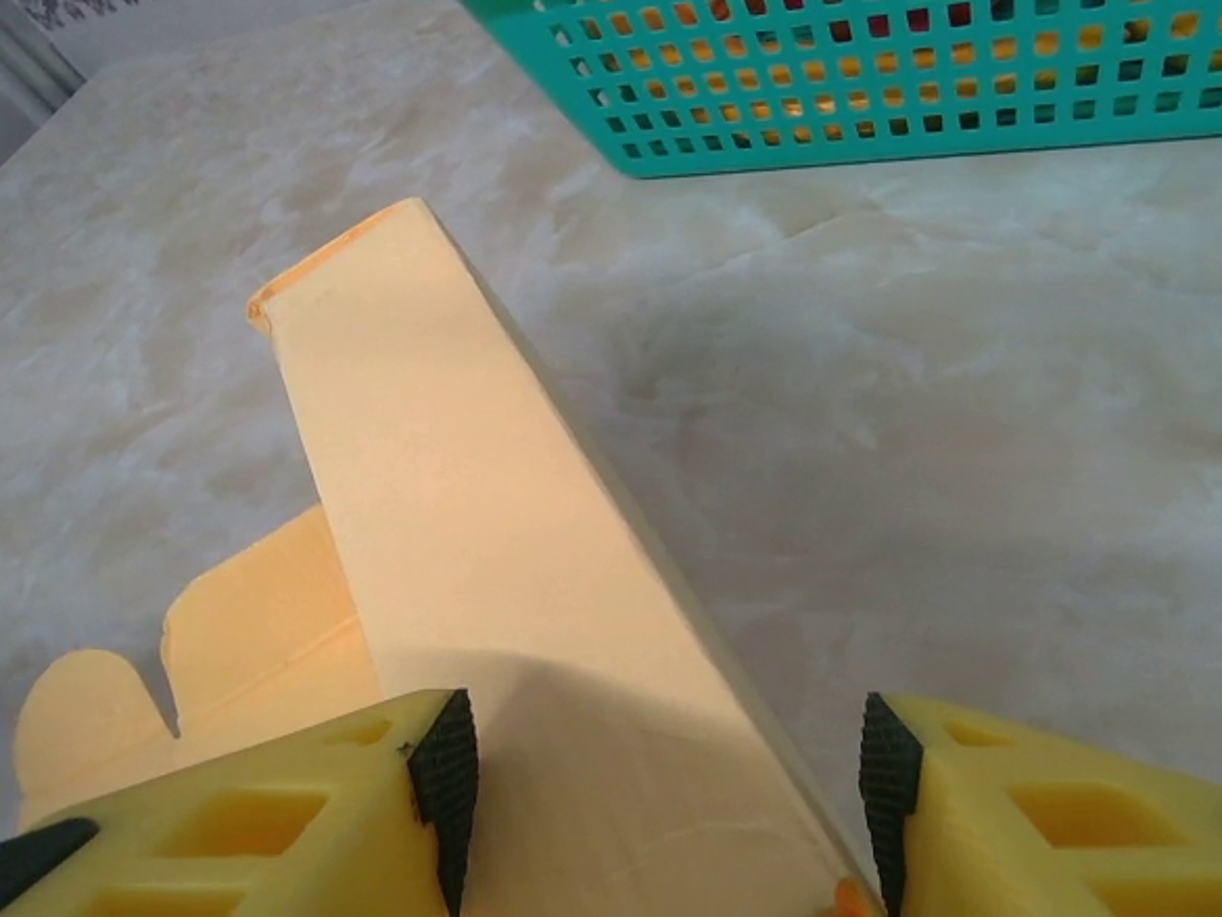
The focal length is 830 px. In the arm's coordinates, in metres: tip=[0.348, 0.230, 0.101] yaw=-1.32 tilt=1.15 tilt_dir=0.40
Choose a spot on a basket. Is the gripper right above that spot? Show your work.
Basket: pixel (702, 40)
Where the gripper would land: (674, 734)
Offset right in the image ≈ 0.003 m
Offset up in the image ≈ 0.216 m
Image right, in the arm's axes = (cos(yaw), sin(yaw)) = (cos(-1.32), sin(-1.32)) = (0.248, -0.969)
Image up, in the arm's axes = (-sin(yaw), cos(yaw)) = (0.969, 0.248)
Move = offset right · image right + offset up · image up = 0.003 · (0.248, -0.969) + 0.216 · (0.969, 0.248) = (0.210, 0.051) m
Target = tip + move = (0.348, 0.230) + (0.210, 0.051) = (0.558, 0.281) m
Distance to move = √(0.210² + 0.051²) = 0.216 m
Lined up (within 0.02 m)? 0.216 ≥ 0.02, so no
